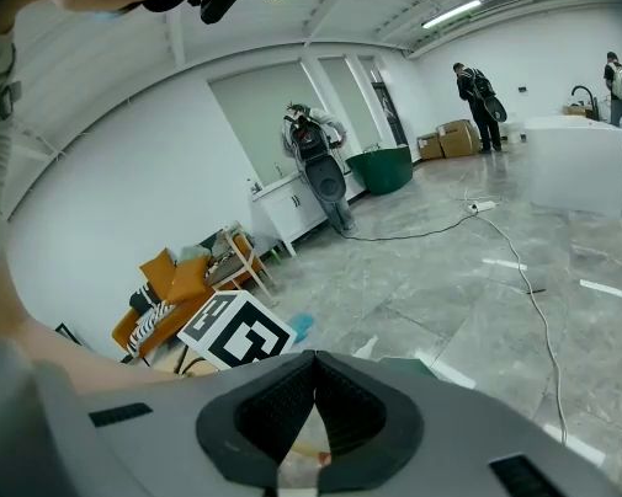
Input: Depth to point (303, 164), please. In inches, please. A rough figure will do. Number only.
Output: 66
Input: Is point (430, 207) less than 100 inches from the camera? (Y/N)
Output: Y
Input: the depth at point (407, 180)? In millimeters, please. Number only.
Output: 2576
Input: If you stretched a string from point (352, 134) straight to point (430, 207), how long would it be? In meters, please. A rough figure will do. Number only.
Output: 1.95
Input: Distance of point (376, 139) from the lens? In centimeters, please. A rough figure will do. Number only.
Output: 316
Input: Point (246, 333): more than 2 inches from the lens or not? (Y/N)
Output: Y
